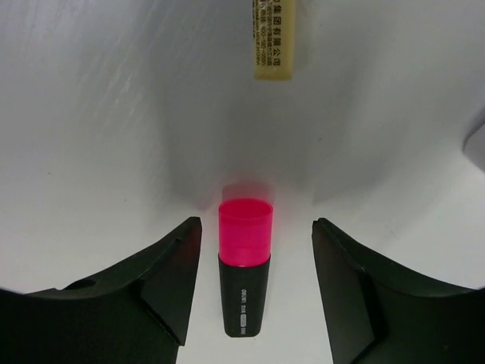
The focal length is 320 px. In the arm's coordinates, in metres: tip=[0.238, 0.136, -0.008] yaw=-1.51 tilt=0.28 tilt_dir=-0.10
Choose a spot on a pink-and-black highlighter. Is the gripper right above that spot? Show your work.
Pink-and-black highlighter: at (244, 260)
Spot straight below the gripper: (255, 221)
Offset right in the picture ≈ -0.005 m
Offset up in the picture ≈ -0.023 m
Picture right, in the arm's axes = (cos(yaw), sin(yaw)) = (cos(-1.51), sin(-1.51)) = (0.061, -0.998)
Picture up, in the arm's axes = (-sin(yaw), cos(yaw)) = (0.998, 0.061)
Move = offset right * picture right + offset up * picture up = -0.005 * (0.061, -0.998) + (-0.023) * (0.998, 0.061) = (-0.023, 0.004) m
Target = tip + move = (0.238, 0.136) + (-0.023, 0.004) = (0.215, 0.140) m
Distance to move = sqrt((-0.023)^2 + 0.004^2) = 0.023 m
Lined up (within 0.02 m)? 0.023 >= 0.02, so no
